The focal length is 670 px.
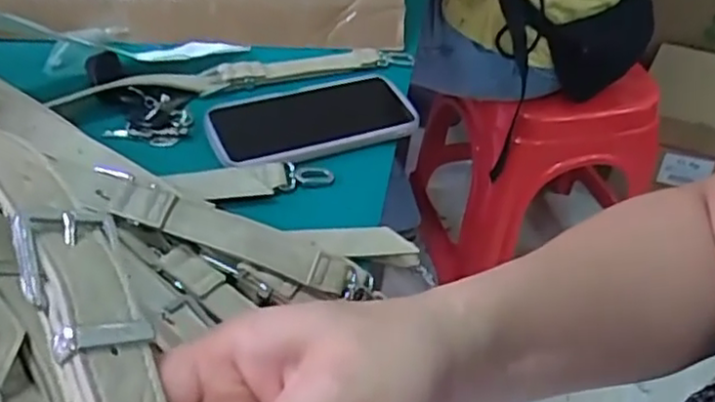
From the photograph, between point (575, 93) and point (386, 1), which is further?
point (575, 93)

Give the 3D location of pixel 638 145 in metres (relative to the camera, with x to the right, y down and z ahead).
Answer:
(0.466, -0.091, 1.082)

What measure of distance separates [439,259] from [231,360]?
1.122 metres

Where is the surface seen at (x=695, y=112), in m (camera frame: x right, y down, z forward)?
(0.720, -0.188, 1.377)

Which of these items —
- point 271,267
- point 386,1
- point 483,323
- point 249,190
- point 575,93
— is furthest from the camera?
point 575,93

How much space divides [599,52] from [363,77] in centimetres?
49.5

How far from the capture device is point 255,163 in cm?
51.8

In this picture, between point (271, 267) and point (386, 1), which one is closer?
point (271, 267)

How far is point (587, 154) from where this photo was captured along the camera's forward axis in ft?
3.513

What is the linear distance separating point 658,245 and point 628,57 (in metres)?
0.778

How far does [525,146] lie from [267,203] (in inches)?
25.79

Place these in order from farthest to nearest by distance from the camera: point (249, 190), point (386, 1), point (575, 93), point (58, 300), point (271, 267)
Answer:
1. point (575, 93)
2. point (386, 1)
3. point (249, 190)
4. point (271, 267)
5. point (58, 300)

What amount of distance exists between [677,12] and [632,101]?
411 mm

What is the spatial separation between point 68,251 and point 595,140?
0.969 metres

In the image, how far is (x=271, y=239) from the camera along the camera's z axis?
1.406 ft

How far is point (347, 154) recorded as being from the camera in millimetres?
548

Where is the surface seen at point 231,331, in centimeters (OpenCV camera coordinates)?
(-4.0, 4.2, 21.9)

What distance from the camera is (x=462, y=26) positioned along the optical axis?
96.2 centimetres

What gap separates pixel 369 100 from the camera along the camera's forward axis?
2.001 ft

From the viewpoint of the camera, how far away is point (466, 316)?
0.808ft

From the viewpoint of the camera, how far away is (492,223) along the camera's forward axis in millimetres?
1186

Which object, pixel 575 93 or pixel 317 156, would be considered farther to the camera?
pixel 575 93

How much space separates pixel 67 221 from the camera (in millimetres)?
223
